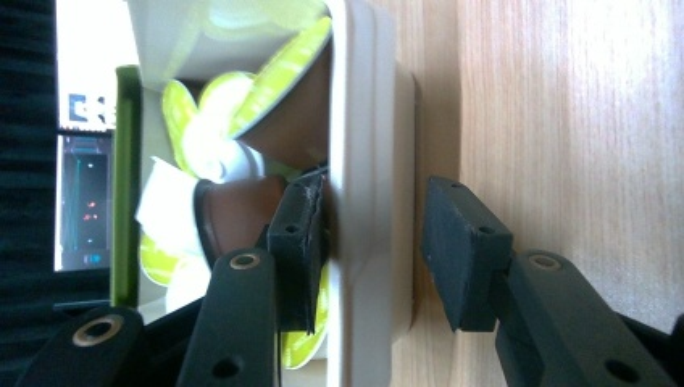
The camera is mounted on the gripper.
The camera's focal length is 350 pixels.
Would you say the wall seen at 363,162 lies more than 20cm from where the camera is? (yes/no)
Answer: No.
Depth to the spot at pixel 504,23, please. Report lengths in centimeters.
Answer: 11.5cm.
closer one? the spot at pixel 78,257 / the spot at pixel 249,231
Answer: The spot at pixel 249,231.
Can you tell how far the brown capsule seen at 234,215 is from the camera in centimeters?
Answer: 10.4cm.
